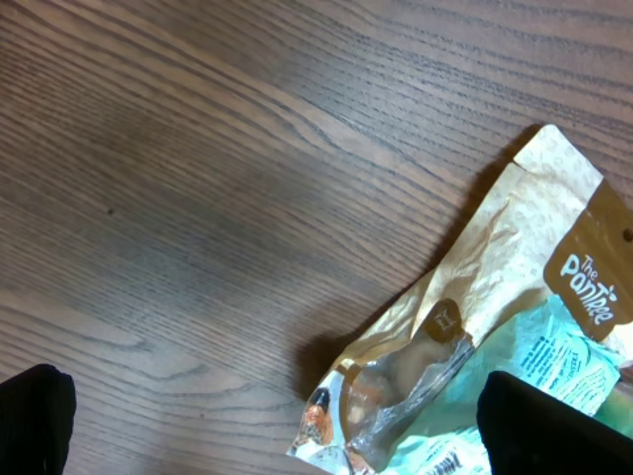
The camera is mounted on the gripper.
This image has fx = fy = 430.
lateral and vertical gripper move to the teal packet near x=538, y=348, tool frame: 12.6 cm to the right and 6.2 cm down.
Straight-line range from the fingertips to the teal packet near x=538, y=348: 16.4 cm.
